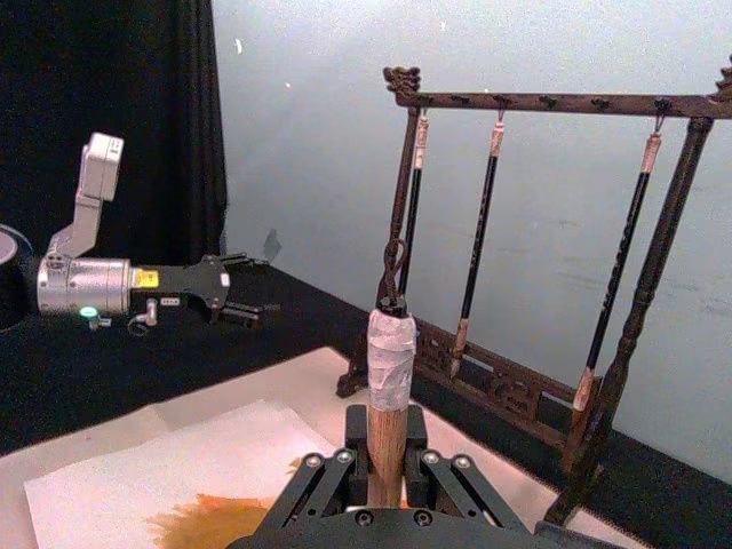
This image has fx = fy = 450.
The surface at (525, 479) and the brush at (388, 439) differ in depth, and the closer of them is the brush at (388, 439).
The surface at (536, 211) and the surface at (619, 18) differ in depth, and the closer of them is the surface at (619, 18).
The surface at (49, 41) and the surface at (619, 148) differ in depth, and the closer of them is the surface at (619, 148).
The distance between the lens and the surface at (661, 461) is 18.2 inches.
